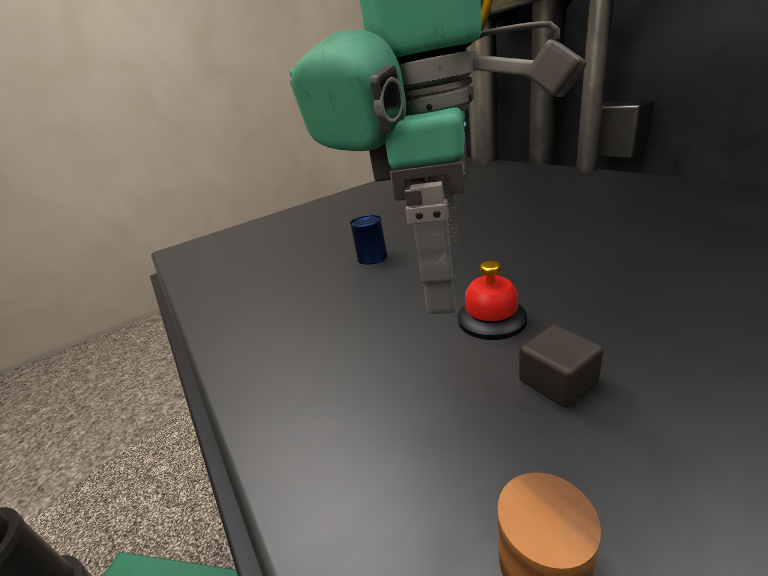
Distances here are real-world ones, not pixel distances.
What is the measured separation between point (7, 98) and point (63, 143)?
10.74 inches

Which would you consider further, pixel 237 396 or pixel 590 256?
pixel 590 256

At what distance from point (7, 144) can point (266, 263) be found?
2.14 metres

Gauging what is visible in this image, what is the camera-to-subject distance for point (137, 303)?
2.56 metres

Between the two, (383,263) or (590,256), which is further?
(383,263)

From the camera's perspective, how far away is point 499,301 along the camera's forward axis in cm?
48.5

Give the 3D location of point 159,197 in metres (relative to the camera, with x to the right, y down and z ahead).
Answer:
(-1.414, -0.570, 2.434)

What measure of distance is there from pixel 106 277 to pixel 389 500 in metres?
2.73

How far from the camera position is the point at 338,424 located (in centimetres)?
41.5

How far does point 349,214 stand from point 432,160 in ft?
2.73

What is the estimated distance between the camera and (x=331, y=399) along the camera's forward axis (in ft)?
1.48

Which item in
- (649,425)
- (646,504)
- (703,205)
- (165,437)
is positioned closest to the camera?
(646,504)

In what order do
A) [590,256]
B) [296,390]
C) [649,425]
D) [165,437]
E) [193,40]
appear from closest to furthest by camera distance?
[649,425]
[296,390]
[590,256]
[165,437]
[193,40]

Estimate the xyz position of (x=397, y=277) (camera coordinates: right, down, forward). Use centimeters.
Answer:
(2.4, -1.9, 68.9)

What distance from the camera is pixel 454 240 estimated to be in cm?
38.1

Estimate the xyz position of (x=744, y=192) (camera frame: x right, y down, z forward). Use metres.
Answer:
(0.718, -0.190, 0.770)

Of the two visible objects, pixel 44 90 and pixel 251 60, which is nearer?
pixel 44 90

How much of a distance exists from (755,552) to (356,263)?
635mm

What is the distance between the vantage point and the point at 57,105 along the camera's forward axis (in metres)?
2.04

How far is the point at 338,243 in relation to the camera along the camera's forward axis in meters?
0.88

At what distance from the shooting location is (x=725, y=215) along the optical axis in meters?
0.70

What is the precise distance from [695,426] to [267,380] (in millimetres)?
456

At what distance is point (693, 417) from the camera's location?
0.36 metres
